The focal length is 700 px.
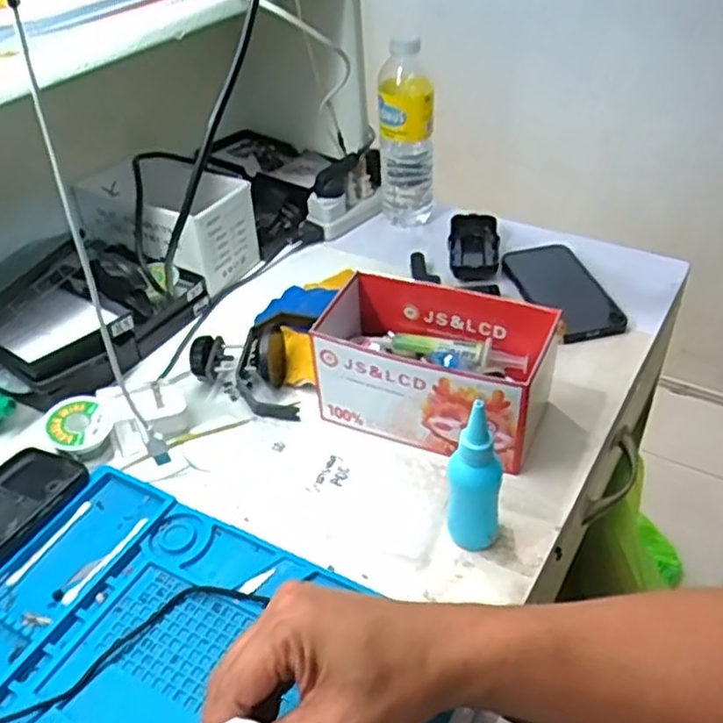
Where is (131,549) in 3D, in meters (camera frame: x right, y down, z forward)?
(-0.164, 0.134, 0.499)

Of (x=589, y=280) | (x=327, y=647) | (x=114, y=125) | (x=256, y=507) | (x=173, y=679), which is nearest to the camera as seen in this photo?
(x=327, y=647)

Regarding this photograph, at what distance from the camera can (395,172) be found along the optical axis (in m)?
0.834

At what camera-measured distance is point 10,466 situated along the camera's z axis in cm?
57.0

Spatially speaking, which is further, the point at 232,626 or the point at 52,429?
the point at 52,429

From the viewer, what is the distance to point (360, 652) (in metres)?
0.329

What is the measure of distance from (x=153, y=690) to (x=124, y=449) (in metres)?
0.218

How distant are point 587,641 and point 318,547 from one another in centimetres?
20.0

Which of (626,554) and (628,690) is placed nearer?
(628,690)

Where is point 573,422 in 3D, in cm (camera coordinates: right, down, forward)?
(17.6, 5.1, 57.9)

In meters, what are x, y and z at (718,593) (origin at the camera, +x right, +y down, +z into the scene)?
(0.200, 0.130, 0.392)

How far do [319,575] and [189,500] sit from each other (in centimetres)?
12.5

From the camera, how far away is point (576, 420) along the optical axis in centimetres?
58.2

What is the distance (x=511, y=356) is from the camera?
1.848ft

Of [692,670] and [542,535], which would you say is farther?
[542,535]

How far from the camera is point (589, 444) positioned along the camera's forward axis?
0.554m

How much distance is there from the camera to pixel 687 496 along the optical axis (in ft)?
4.626

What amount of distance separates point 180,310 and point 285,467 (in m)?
0.252

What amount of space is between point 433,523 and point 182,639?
0.187 m

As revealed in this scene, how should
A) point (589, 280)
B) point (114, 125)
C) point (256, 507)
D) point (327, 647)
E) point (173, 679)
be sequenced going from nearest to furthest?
point (327, 647)
point (173, 679)
point (256, 507)
point (589, 280)
point (114, 125)

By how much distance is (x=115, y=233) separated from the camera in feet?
2.507

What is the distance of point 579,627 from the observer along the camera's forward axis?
0.365 metres

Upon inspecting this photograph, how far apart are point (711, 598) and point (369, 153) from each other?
665mm
